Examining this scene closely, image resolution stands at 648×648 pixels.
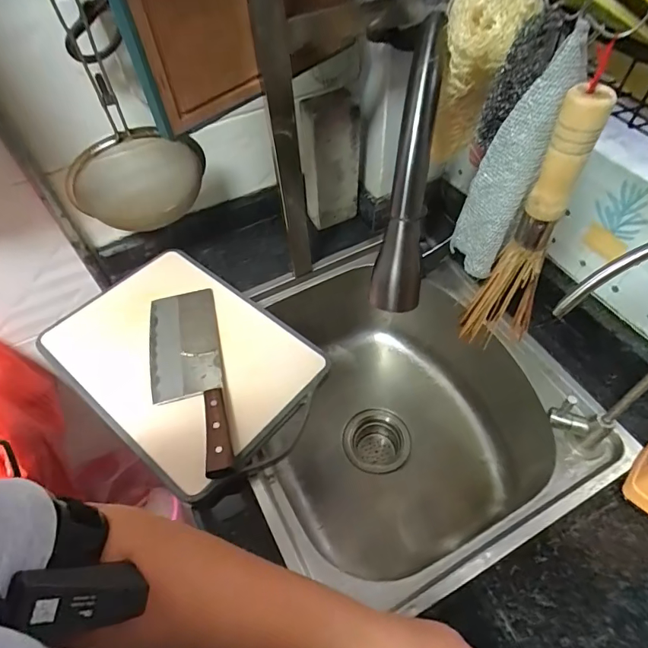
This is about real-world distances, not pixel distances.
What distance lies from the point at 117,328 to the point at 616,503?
0.712 m

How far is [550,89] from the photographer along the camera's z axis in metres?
0.298

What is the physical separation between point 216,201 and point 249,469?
1.438 ft

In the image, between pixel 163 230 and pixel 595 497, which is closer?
pixel 595 497

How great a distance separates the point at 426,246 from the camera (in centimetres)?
63.8

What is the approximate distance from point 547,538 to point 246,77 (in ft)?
1.778

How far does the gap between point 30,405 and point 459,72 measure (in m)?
0.757

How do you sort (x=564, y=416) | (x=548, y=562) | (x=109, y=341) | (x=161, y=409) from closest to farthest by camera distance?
1. (x=548, y=562)
2. (x=564, y=416)
3. (x=109, y=341)
4. (x=161, y=409)

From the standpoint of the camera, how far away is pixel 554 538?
452 millimetres

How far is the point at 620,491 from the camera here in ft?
1.566

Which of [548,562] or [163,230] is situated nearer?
[548,562]

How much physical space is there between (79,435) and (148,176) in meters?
0.578

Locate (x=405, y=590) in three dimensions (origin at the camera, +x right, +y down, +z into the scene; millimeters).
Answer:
(81, 264, 442)

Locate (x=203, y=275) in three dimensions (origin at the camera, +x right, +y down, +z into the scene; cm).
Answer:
(-17.7, -7.1, 65.6)

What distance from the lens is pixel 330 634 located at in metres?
0.298

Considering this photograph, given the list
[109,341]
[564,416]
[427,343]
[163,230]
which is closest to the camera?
[564,416]

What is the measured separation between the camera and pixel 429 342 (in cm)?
89.6

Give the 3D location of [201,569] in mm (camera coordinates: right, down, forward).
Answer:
(-82, 165, 300)

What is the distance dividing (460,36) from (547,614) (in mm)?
505

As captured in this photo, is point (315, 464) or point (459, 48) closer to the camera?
point (459, 48)

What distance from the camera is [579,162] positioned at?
314mm

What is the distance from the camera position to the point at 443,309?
0.845 m

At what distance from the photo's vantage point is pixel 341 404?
82.8cm
